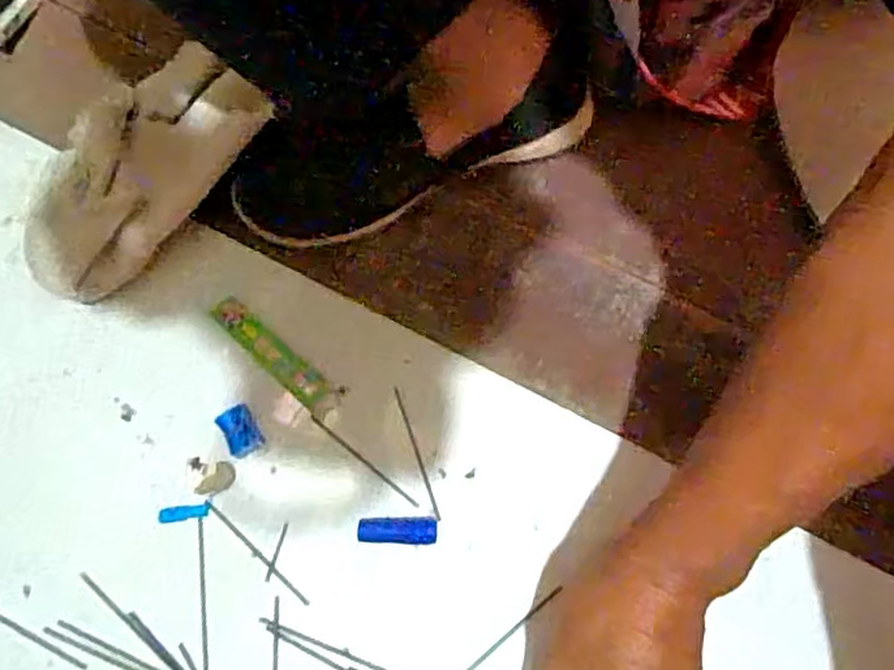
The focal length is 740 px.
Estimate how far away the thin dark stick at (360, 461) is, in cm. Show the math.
Opposite edges: (312, 417), (418, 508)
True span ≈ 8.8 cm
Span in pixels = sqrt((418 - 312)^2 + (508 - 417)^2) = 140 px
Distance = focal length * true span / span in pixels = 740 * 8.8 / 140 = 46.5 cm
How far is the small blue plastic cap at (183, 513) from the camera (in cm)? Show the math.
Opposite edges: (157, 517), (209, 509)
True span ≈ 3.2 cm
Span in pixels = sqrt((209 - 157)^2 + (517 - 509)^2) = 53 px
Distance = focal length * true span / span in pixels = 740 * 3.2 / 53 = 44.7 cm
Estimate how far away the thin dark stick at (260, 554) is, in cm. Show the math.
Opposite edges: (219, 509), (305, 607)
True span ≈ 7.8 cm
Span in pixels = sqrt((305 - 219)^2 + (607 - 509)^2) = 130 px
Distance = focal length * true span / span in pixels = 740 * 7.8 / 130 = 44.4 cm
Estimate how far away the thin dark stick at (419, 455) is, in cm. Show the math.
Opposite edges: (396, 388), (438, 522)
True span ≈ 8.9 cm
Span in pixels = sqrt((438 - 396)^2 + (522 - 388)^2) = 140 px
Distance = focal length * true span / span in pixels = 740 * 8.9 / 140 = 47.0 cm
